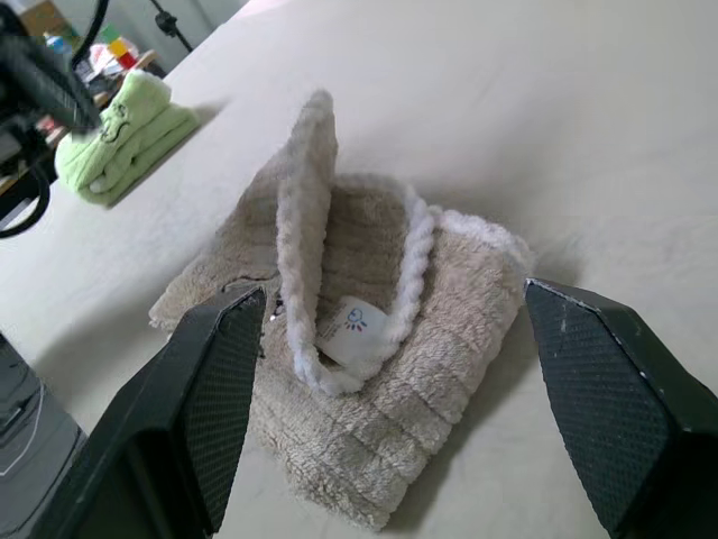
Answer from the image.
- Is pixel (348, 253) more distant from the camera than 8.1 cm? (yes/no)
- Yes
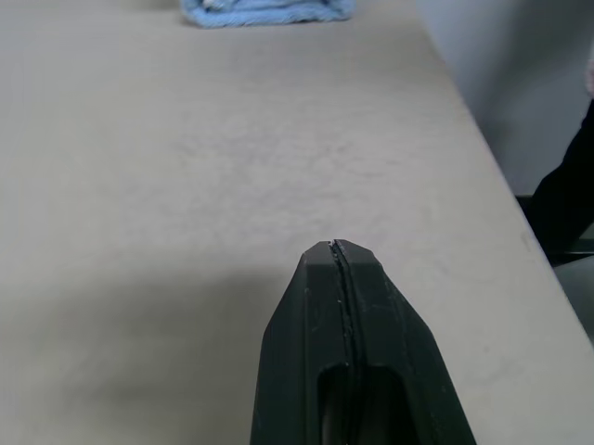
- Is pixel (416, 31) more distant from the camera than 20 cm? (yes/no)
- Yes
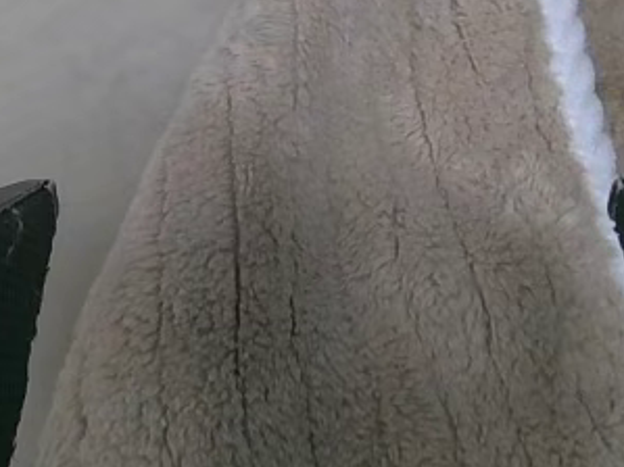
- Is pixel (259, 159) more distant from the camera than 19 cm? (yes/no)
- No
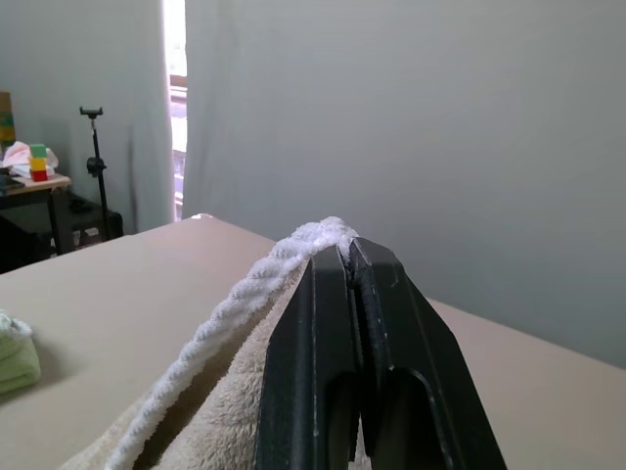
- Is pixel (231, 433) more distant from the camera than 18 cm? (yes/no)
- No
